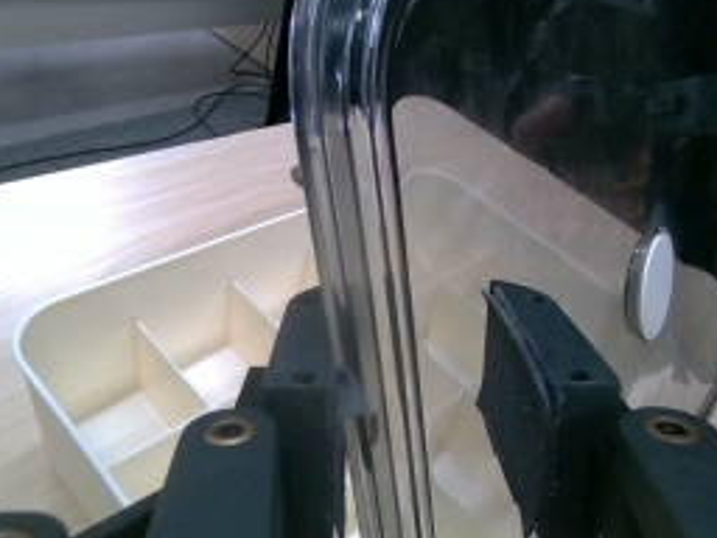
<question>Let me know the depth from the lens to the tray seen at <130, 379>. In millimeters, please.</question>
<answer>309 millimeters</answer>
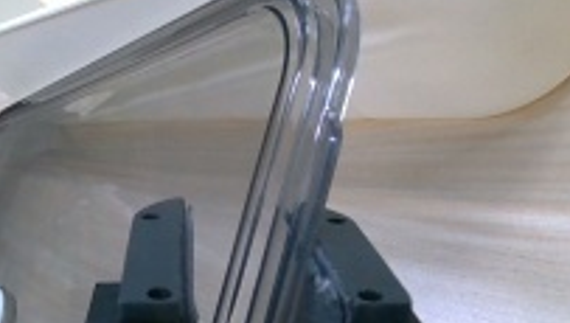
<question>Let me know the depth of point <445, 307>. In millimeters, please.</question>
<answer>147 millimeters</answer>
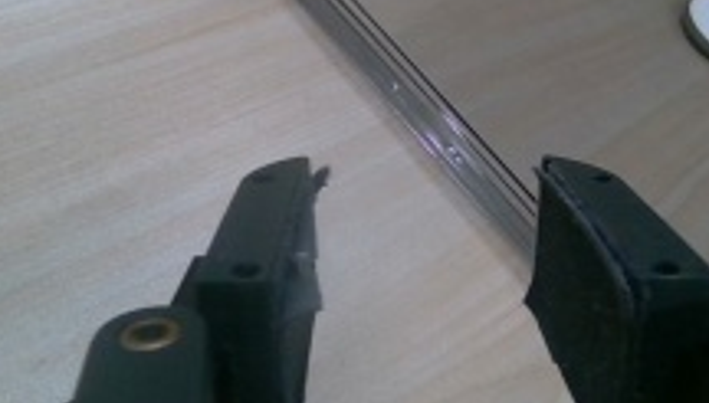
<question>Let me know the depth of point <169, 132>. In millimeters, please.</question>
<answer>170 millimeters</answer>
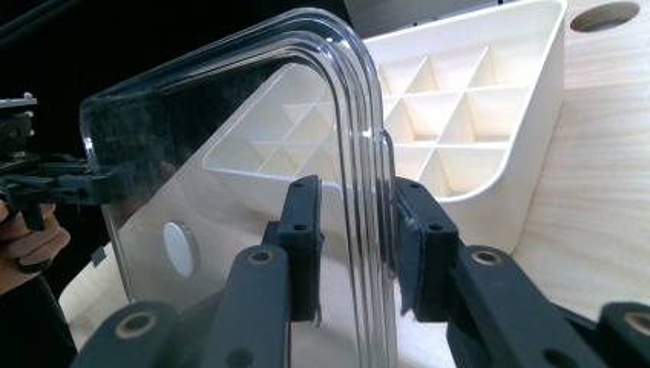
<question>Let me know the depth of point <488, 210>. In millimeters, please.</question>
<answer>165 millimeters</answer>
